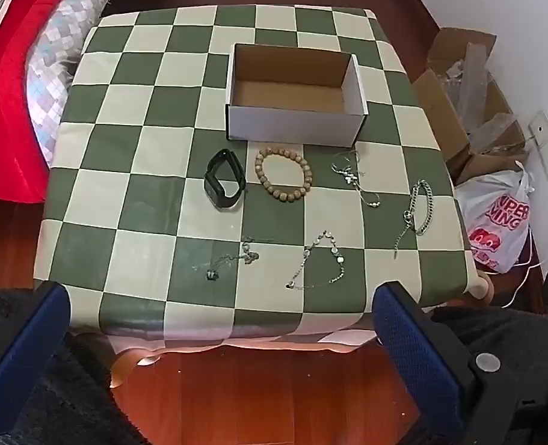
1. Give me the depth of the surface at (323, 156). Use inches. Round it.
19 inches
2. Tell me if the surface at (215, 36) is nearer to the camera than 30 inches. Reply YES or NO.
YES
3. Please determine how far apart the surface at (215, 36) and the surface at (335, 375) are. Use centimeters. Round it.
74 centimeters
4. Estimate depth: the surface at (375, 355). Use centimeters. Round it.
82 centimeters
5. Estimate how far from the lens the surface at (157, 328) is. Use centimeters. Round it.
38 centimeters
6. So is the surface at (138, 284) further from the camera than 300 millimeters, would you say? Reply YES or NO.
YES
